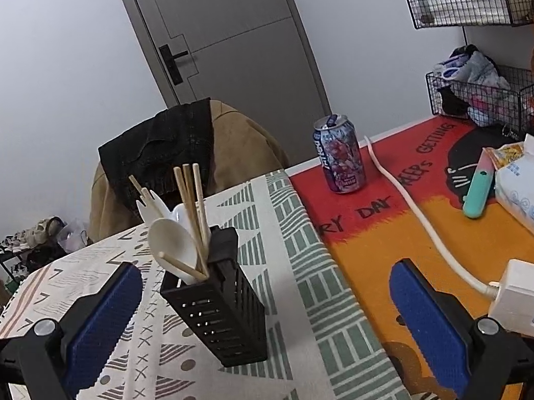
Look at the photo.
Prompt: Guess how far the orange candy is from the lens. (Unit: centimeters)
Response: This photo doesn't show any orange candy.

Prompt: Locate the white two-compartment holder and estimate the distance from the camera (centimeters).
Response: I can't answer that: there isn't a white two-compartment holder in the photo.

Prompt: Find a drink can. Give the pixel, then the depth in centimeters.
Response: column 340, row 154, 44.7 centimeters

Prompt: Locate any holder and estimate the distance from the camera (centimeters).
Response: column 221, row 312, 23.2 centimeters

